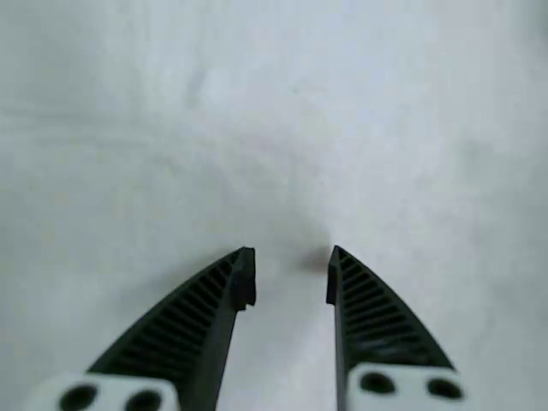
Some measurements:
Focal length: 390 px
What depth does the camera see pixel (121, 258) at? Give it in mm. 128 mm
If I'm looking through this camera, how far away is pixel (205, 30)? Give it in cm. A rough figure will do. 12 cm
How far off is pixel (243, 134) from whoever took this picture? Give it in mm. 123 mm
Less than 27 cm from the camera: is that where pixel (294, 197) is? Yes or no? yes
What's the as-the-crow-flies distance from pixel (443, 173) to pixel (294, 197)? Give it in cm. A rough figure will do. 5 cm
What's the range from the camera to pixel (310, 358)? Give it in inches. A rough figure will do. 5 in
